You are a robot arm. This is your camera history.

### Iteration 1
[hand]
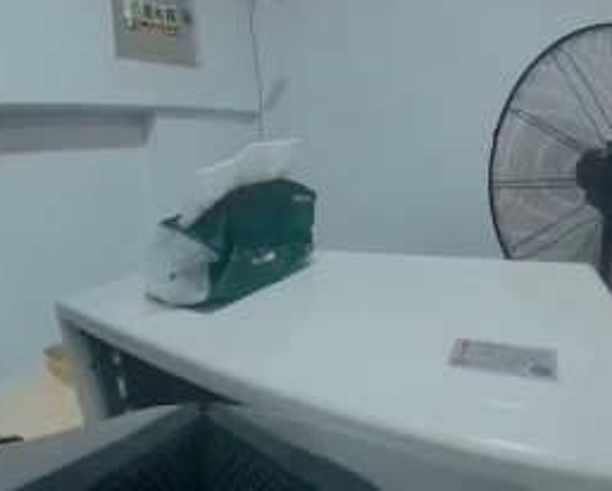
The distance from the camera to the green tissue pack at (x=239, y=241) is 26.6 cm.

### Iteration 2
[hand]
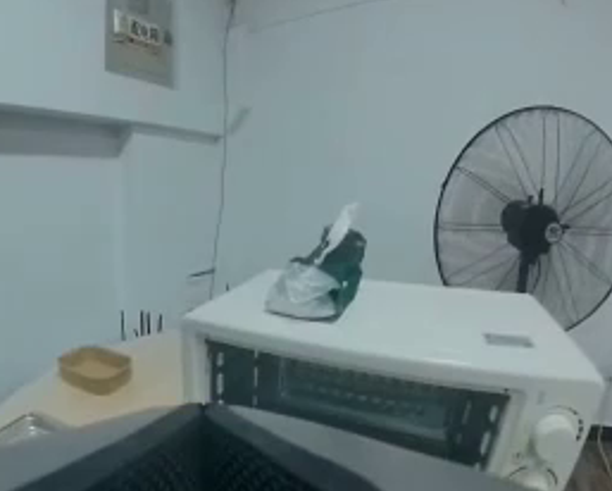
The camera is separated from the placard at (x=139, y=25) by 139.2 cm.
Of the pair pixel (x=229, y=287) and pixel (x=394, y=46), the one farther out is pixel (x=229, y=287).
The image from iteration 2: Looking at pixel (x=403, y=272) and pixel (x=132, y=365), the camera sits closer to pixel (x=132, y=365).
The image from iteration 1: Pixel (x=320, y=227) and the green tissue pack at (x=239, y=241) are 163.9 cm apart.
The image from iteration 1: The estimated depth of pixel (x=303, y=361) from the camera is 17.9 cm.
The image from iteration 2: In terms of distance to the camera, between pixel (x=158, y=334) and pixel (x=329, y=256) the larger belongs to pixel (x=158, y=334).
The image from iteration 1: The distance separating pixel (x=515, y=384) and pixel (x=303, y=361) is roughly 9.7 cm.
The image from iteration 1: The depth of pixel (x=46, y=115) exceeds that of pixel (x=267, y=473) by 103.2 cm.
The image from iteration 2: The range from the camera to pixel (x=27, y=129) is 106.5 cm.
